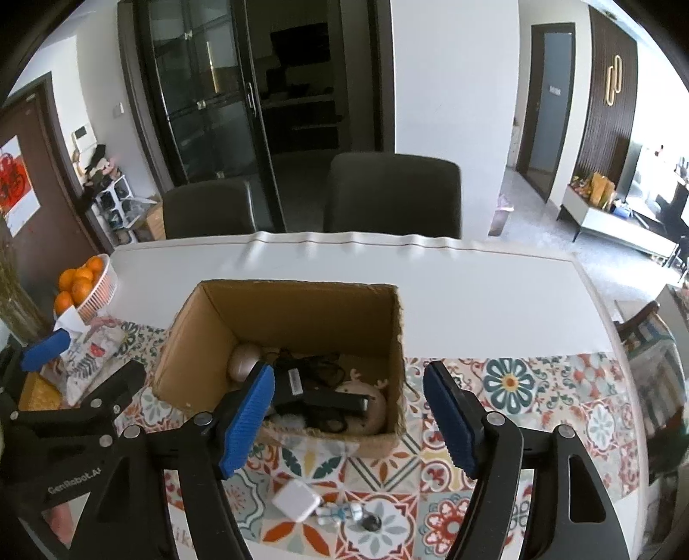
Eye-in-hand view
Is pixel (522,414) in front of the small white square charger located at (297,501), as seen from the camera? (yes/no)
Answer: no
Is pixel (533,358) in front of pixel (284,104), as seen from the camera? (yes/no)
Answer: yes
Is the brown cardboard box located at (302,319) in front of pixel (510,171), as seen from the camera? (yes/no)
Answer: yes
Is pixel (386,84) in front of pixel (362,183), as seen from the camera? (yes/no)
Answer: no
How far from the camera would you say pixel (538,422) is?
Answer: Somewhere near 27.7 centimeters.
